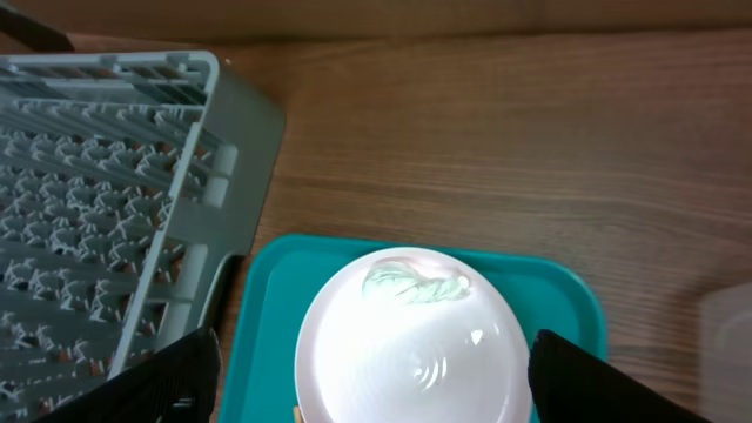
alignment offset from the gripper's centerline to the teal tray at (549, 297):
right: 5.3 inches / down: 4.4 inches
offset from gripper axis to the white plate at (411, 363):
right: 1.2 inches / down: 6.7 inches
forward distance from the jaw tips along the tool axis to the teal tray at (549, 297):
6.6 inches
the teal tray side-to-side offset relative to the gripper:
right: 5.3 inches
